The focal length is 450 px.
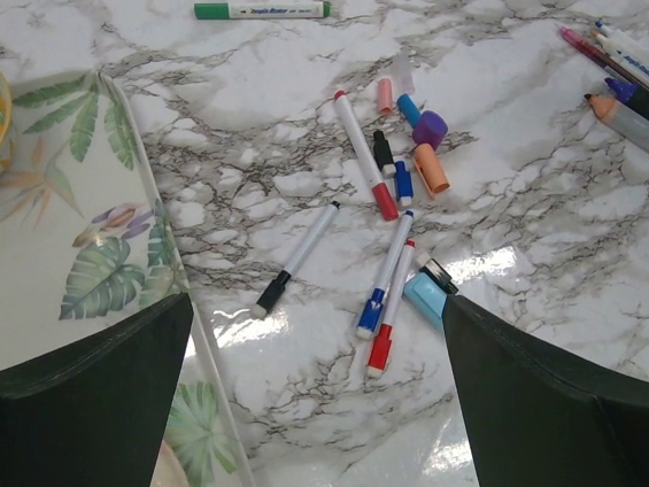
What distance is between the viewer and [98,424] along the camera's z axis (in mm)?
93

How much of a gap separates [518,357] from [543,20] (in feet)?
1.534

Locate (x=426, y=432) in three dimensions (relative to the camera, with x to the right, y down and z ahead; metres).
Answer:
(0.077, 0.142, 0.332)

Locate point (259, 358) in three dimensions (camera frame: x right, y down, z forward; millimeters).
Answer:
(-49, 87, 338)

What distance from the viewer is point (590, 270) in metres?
0.375

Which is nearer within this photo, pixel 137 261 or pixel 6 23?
pixel 137 261

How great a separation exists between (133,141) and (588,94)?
40.8 cm

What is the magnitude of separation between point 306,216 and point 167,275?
0.385ft

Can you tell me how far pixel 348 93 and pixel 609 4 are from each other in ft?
0.983

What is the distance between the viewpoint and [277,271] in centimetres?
35.7

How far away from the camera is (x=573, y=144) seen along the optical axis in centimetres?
40.7

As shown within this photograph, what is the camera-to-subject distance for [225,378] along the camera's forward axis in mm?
333

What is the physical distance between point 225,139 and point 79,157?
11.6 cm

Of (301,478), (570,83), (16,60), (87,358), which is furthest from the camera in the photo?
(570,83)

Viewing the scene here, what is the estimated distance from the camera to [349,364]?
342 millimetres

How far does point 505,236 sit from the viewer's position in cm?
37.8

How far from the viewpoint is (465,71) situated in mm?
420

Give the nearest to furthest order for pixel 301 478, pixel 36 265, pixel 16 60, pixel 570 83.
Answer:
1. pixel 301 478
2. pixel 36 265
3. pixel 16 60
4. pixel 570 83

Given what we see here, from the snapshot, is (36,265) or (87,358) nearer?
(87,358)

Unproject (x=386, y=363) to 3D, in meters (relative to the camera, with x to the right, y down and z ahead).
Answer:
(0.048, 0.092, 0.343)

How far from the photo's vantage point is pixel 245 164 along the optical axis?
0.379 metres

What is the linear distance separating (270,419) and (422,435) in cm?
11.3
